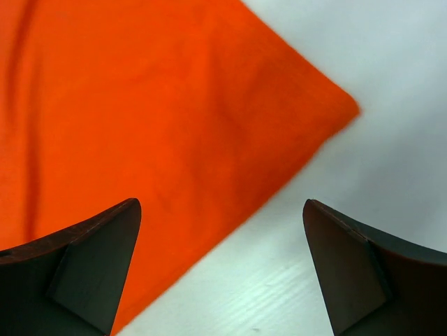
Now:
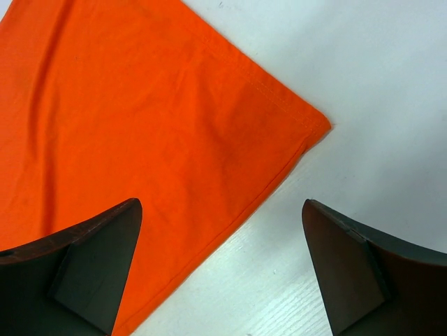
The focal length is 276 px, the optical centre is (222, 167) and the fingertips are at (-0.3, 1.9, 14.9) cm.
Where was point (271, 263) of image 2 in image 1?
[284, 257]
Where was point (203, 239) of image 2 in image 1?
[209, 230]
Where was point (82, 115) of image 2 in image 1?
[70, 83]
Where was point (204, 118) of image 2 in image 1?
[215, 95]
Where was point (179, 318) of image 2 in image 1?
[180, 311]
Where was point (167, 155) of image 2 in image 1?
[170, 134]
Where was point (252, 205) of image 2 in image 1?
[266, 195]
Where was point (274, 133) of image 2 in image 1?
[294, 116]
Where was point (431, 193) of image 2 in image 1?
out of view
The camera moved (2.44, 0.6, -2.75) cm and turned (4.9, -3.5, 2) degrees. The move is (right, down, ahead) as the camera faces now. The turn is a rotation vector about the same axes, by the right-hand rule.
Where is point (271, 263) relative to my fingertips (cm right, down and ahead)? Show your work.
Same point in image 1: (284, 257)
Lens distortion: small
Corrected for the turn = (284, 257) rotated by (-4.9, 3.5, -2) degrees = (308, 283)
Parallax in x = 308 − 271 = 37 px
Pixels from centre = 308 − 222 = 86 px
Depth = (focal length × move right − pixels from centre × move ahead) / parallax = (276 × 2.44 − 86 × (-2.75)) / 37 = (673.44 − (-236.5)) / 37 = 909.94 / 37 = 24.6 cm
Right of the camera = (x − centre x) × depth / focal length = (271 − 222) × 24.6 / 276 = 4.4 cm
Down from the camera = (y − centre y) × depth / focal length = (263 − 167) × 24.6 / 276 = 8.6 cm
From the fingertips = (right, down, depth) − fingertips = (4.4, 8.6, 24.6) − (-0.3, 1.9, 14.9) = (4.7, 6.7, 9.7) cm
Is that point where the fingertips would close? no
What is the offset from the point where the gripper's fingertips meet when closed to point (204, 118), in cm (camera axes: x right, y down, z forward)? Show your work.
Same point in image 1: (215, 95)
Lens distortion: small
Corrected for the turn = (215, 95) rotated by (-4.9, 3.5, -2) degrees = (230, 120)
Parallax in x = 230 − 204 = 26 px
Pixels from centre = 230 − 222 = 8 px
Depth = (focal length × move right − pixels from centre × move ahead) / parallax = (276 × 2.44 − 8 × (-2.75)) / 26 = (673.44 − (-22)) / 26 = 695.44 / 26 = 26.7 cm
Right of the camera = (x − centre x) × depth / focal length = (204 − 222) × 26.7 / 276 = -1.7 cm
Down from the camera = (y − centre y) × depth / focal length = (118 − 167) × 26.7 / 276 = -4.7 cm
From the fingertips = (right, down, depth) − fingertips = (-1.7, -4.7, 26.7) − (-0.3, 1.9, 14.9) = (-1.4, -6.6, 11.8) cm
Is that point where the fingertips would close? no
